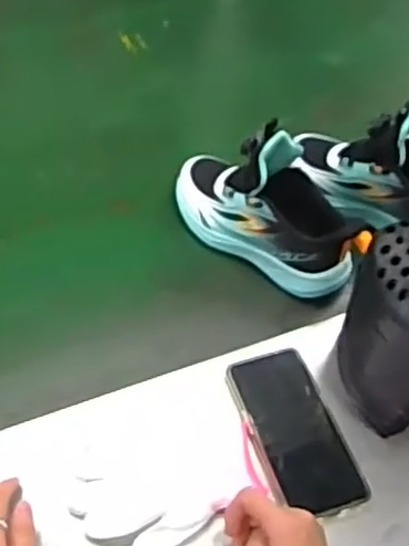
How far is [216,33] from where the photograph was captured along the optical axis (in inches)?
42.08

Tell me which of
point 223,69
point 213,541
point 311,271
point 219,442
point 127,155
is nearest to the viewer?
point 213,541

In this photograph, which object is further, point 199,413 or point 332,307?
point 332,307

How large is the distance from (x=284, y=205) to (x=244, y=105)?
0.271 metres

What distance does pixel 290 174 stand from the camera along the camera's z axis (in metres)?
0.759

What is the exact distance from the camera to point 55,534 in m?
0.552

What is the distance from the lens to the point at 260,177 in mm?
707

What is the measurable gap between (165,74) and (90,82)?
108 millimetres

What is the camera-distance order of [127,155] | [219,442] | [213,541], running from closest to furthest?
[213,541] < [219,442] < [127,155]

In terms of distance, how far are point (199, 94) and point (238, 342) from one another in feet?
1.376

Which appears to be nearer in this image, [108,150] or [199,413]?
[199,413]

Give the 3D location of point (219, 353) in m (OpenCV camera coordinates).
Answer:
(0.015, 0.082, 0.705)

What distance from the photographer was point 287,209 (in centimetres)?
76.7

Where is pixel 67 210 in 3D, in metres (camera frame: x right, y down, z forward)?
(-0.151, -0.068, 0.772)

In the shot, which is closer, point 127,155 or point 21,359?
point 21,359

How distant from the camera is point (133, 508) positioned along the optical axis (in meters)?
0.572

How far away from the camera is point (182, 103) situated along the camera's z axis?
98.0 cm

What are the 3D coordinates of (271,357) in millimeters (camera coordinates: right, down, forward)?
(64, 81, 663)

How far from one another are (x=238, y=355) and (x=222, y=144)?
1.016ft

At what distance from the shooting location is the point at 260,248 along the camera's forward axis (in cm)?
74.0

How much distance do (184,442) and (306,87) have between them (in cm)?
56.6

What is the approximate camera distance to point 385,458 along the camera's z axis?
0.625 m

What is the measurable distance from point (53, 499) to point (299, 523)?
20.7 cm
